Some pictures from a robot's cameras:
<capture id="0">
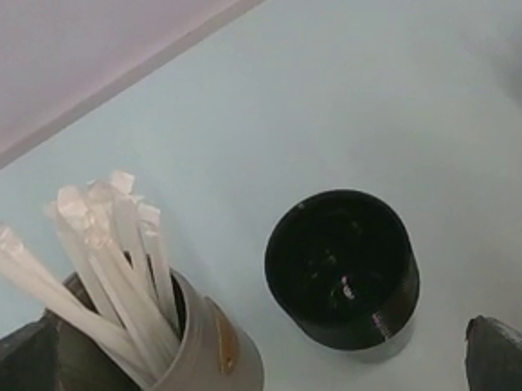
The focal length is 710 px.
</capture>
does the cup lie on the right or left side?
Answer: right
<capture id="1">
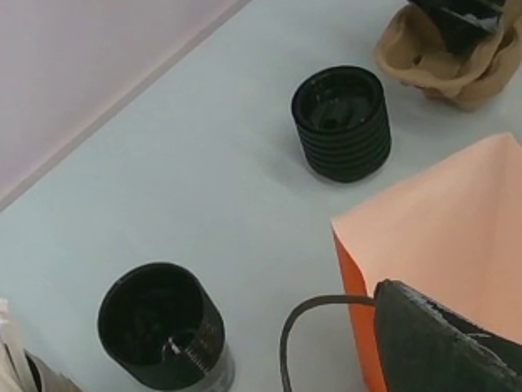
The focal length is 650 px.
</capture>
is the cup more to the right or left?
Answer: left
